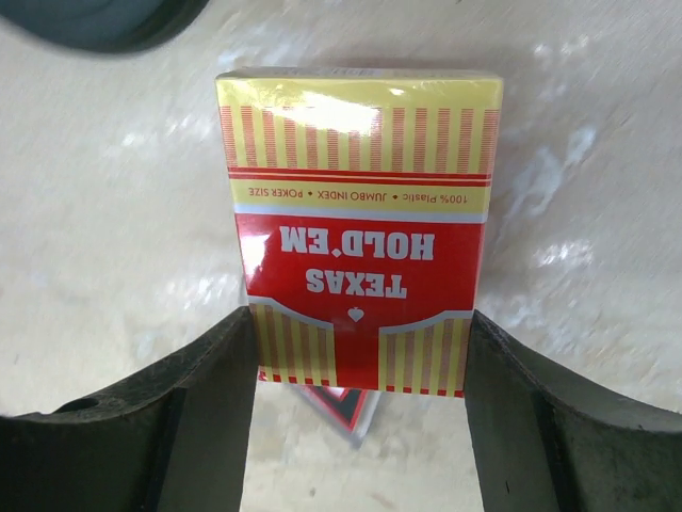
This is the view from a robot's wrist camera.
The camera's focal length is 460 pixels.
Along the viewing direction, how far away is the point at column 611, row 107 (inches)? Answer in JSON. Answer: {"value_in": 5.2}
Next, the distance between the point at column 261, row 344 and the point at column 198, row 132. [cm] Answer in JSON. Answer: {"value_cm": 8.1}
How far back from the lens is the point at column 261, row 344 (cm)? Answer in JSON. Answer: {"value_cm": 14.0}
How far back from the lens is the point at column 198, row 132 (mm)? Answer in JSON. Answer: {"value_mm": 169}
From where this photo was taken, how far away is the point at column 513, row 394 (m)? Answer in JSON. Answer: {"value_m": 0.095}
